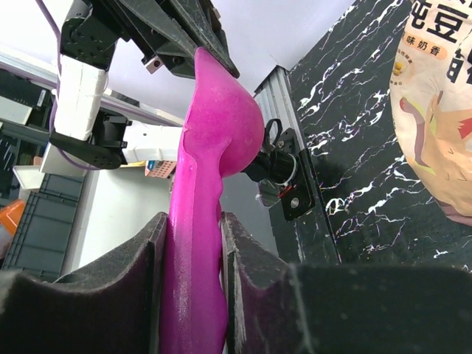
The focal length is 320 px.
The separation between the fingertips and the scoop at (223, 128) measures 4.8 centimetres.
Relative to the gripper, the beige litter bag at (457, 99) is on the right.
To be level with the beige litter bag at (457, 99), the gripper must still advance 12.2 centimetres.
